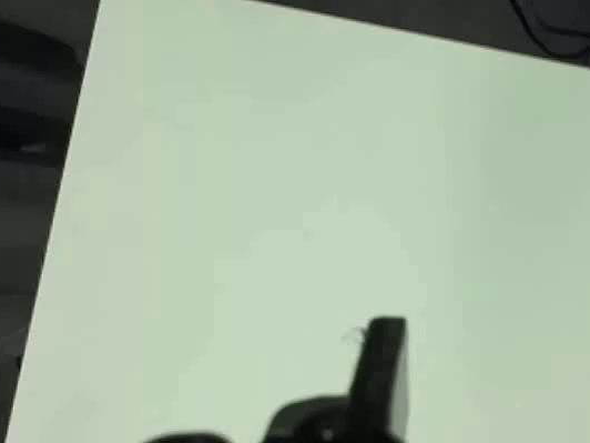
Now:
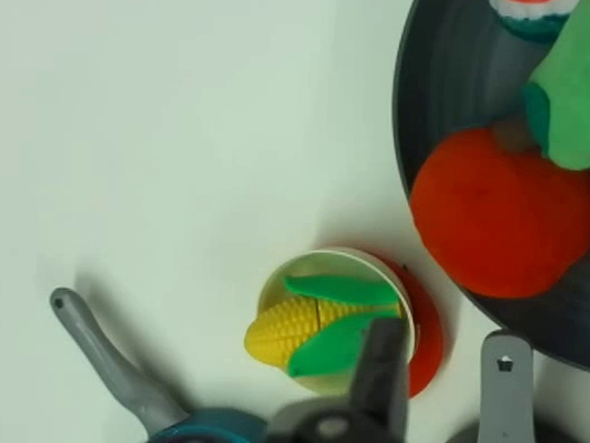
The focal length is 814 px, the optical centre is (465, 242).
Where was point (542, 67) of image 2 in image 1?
out of view
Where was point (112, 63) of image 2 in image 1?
out of view
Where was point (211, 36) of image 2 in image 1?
out of view
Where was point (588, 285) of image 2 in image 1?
out of view
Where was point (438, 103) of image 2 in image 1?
out of view
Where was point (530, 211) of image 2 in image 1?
out of view
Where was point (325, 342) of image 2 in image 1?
out of view
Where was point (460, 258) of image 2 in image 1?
out of view
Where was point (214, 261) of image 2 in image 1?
out of view
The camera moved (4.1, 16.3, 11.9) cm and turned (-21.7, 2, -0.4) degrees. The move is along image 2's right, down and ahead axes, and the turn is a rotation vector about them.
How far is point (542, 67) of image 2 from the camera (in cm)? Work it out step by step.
In image 1: out of view, so can't triangulate
Depth: about 30.0 cm
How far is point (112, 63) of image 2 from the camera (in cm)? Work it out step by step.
In image 1: out of view, so can't triangulate
Depth: about 42.2 cm
